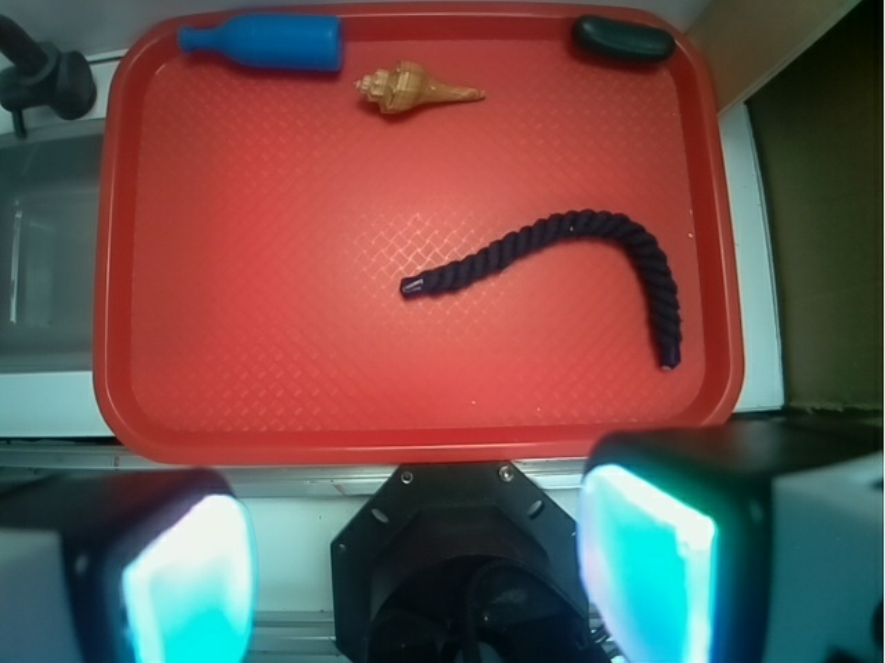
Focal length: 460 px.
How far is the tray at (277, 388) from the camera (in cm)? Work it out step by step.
Actual size ~ 42.7 cm
Edges: (99, 240), (730, 225)
Size in the image = sqrt((730 - 99)**2 + (240 - 225)**2) = 631 px
Distance = focal length * actual size / size in the image = 460 * 42.7 / 631 = 31.1 cm
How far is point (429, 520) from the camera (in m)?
0.25
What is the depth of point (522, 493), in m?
0.27
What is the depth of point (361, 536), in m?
0.27
